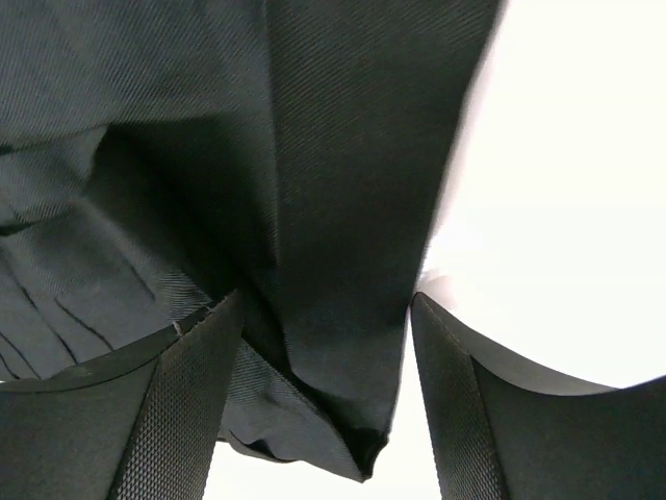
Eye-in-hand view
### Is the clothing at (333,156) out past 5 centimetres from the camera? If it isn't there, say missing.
Yes

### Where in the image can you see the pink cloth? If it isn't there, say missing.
missing

